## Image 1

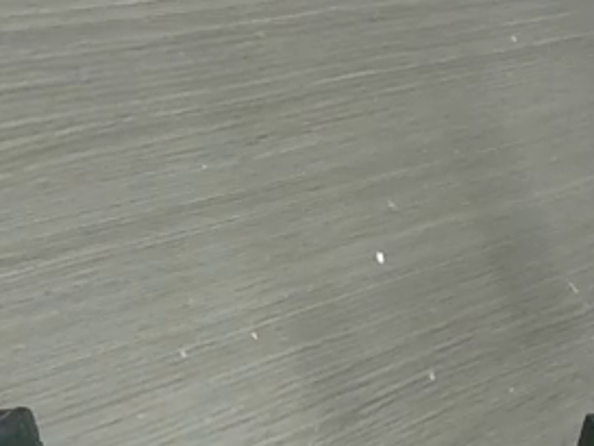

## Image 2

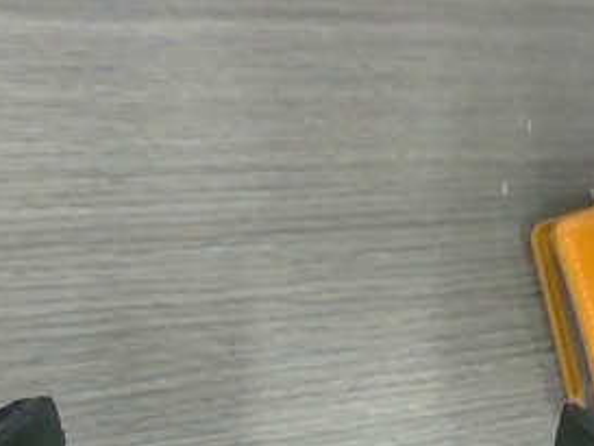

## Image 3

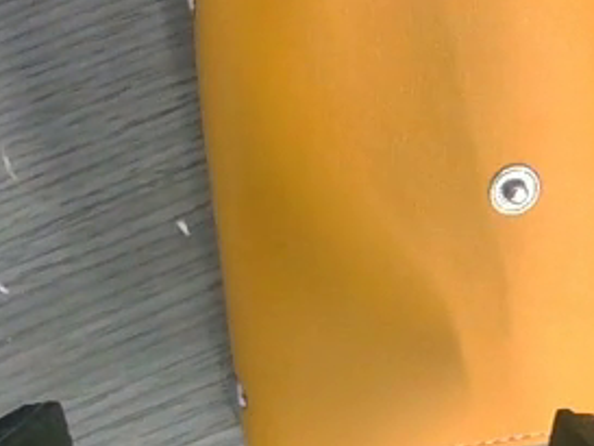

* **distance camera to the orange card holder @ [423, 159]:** 6.1 in
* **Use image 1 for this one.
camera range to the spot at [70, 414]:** 14.2 in
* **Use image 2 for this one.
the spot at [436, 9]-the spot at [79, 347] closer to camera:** the spot at [79, 347]
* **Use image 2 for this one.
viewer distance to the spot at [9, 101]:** 10.1 in
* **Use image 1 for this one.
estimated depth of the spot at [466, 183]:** 19.4 in
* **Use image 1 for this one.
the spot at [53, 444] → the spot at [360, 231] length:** 6.9 in
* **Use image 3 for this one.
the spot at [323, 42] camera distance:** 5.8 in
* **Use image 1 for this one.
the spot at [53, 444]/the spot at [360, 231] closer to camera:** the spot at [53, 444]
